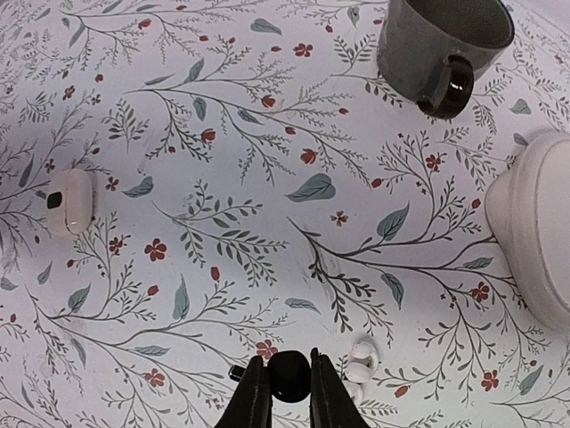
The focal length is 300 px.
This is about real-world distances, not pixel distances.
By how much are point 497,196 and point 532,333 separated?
122 millimetres

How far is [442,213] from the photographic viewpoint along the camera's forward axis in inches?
8.05

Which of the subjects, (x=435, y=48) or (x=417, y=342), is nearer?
(x=435, y=48)

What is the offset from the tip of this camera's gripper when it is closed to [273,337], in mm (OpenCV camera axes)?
(-10, 31, 98)

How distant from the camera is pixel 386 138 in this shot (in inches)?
8.53

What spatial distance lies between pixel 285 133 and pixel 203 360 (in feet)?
0.569

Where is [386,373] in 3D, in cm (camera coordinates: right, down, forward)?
(7.0, 11.2, 18.4)

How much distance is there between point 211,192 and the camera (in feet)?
0.695

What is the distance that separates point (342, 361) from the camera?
7.35 inches

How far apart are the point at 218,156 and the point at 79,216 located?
0.386ft

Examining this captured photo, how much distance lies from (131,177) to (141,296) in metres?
0.091

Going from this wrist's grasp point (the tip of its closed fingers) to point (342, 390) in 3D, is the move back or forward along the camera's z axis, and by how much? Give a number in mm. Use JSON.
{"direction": "back", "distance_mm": 25}

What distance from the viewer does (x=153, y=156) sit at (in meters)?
0.219

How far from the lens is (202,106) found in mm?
226

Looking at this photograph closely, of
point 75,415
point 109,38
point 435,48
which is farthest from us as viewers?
point 109,38

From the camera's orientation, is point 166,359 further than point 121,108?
No

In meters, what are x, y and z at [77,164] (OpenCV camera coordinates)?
(-0.183, -0.042, 0.221)

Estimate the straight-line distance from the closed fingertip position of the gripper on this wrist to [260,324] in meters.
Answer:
0.104

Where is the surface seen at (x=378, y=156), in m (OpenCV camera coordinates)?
(0.068, -0.041, 0.214)

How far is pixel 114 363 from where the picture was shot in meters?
0.188

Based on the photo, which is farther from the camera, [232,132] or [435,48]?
[232,132]

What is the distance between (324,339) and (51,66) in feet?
1.287

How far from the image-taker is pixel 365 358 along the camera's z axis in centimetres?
18.4

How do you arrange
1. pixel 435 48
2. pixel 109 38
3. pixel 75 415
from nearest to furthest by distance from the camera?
pixel 435 48 → pixel 75 415 → pixel 109 38

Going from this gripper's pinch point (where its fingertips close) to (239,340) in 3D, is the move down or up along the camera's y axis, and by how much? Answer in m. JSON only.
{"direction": "down", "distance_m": 0.034}

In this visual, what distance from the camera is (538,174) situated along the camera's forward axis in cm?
18.1

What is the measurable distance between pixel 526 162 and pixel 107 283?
0.347 m
